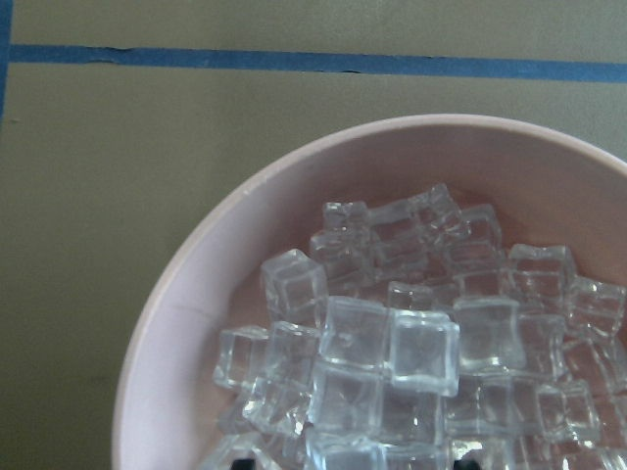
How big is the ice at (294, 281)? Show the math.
Real size ≈ 3.1 cm
Endpoints: (290, 250), (300, 323)
Size in the image = sqrt((300 - 290)^2 + (323 - 250)^2) = 74 px
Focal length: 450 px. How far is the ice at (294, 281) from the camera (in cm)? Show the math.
Distance from the camera = focal length * real size / size in the image = 450 * 3.1 / 74 = 18.9 cm
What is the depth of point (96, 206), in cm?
24.1
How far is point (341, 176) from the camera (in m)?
0.16
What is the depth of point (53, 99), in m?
0.24
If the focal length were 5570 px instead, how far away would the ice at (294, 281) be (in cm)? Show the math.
Distance from the camera = focal length * real size / size in the image = 5570 * 3.1 / 74 = 233.3 cm
